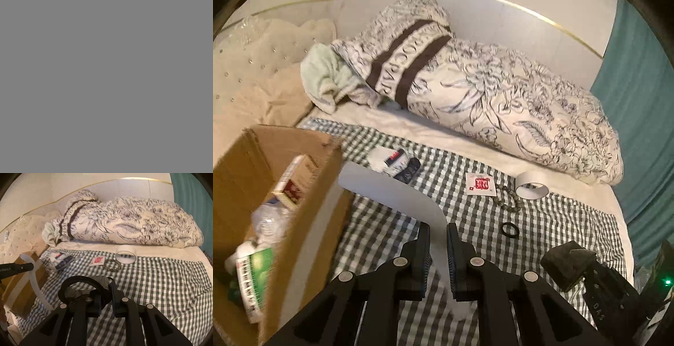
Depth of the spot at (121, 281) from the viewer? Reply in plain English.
About 25.8 cm from the camera.
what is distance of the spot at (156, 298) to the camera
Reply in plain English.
18.6 cm, roughly.
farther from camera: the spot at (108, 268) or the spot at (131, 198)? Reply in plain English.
The spot at (131, 198) is further away.
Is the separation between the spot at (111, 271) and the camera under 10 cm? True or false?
False
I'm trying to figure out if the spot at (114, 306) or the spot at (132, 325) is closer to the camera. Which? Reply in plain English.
Pretty sure it's the spot at (132, 325).
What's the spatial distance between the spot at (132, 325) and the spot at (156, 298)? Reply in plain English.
Best guess: 19.8 cm.
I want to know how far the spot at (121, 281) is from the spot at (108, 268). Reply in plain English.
Close to 7.7 cm.
